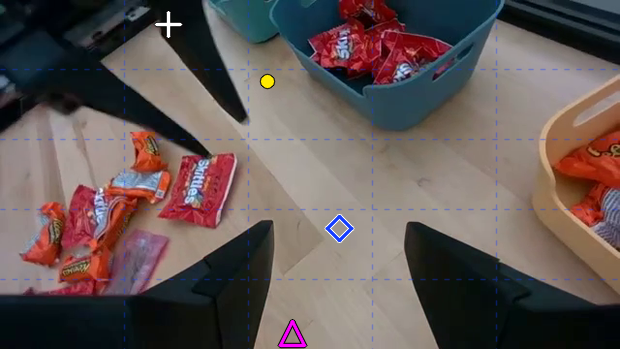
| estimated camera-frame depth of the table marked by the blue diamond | 11.0 inches |
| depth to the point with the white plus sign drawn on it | 6.2 inches |
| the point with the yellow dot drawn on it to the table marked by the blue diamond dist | 8.9 inches |
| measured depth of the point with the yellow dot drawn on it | 15.9 inches |
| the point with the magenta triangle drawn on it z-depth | 9.7 inches |
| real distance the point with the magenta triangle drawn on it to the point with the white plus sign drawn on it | 9.0 inches |
